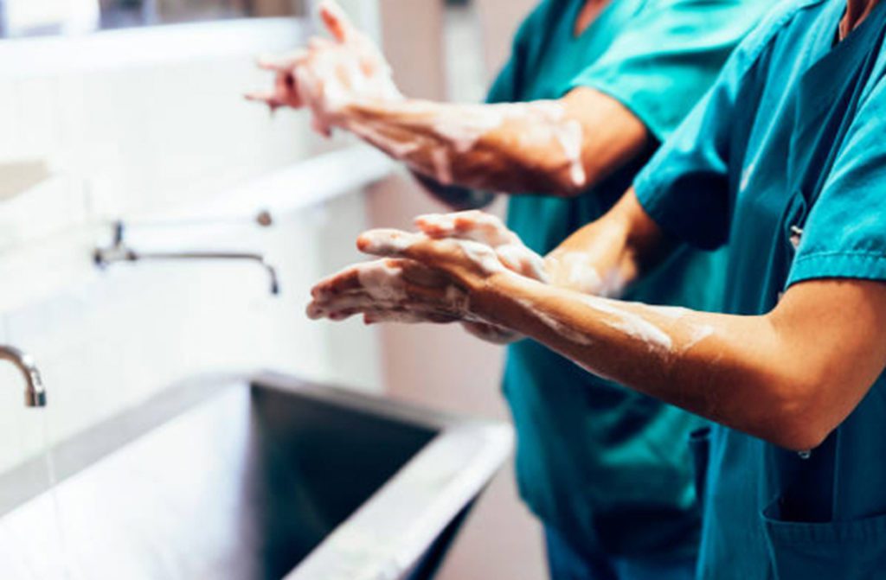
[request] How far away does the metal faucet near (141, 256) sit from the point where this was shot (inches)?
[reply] 63.8
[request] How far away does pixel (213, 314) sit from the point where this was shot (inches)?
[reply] 74.9
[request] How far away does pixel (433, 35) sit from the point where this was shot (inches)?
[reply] 85.8
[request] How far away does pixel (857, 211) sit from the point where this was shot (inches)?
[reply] 39.4
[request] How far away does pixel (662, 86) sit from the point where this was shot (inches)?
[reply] 56.0
